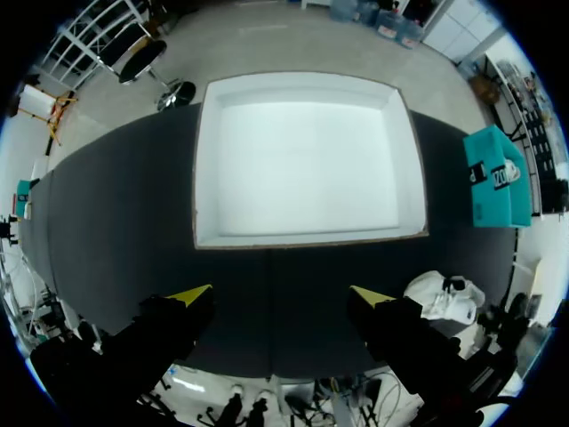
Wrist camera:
From the camera's viewpoint, the closer of the spot at pixel 346,90 and the spot at pixel 255,369 is the spot at pixel 346,90.
The estimated depth of the spot at pixel 240,292 from the camera is 349 millimetres.
As far as I can tell, the spot at pixel 332,116 is 351 millimetres from the camera.
The direct distance between the spot at pixel 332,116 and the spot at pixel 255,369 works out to 614 millimetres.
The z-distance from the camera to the spot at pixel 343,325 is 350 millimetres.
In the real scene, the spot at pixel 343,325 and the spot at pixel 171,199 are separated by 462 millimetres, point to point.
From where the picture was taken, the spot at pixel 171,199 is about 349 millimetres away.
